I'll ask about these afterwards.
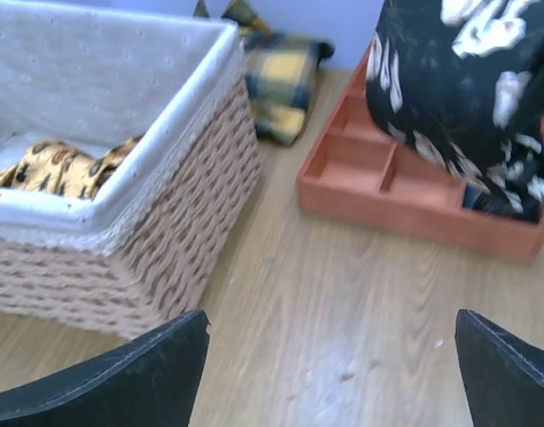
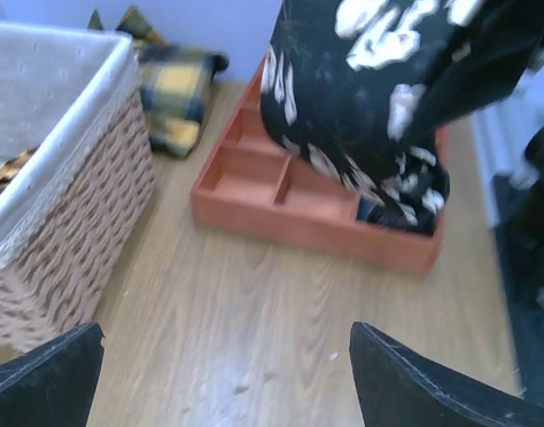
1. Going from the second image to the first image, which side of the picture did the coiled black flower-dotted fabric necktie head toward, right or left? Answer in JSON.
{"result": "right"}
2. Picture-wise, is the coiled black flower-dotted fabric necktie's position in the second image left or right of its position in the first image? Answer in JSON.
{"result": "left"}
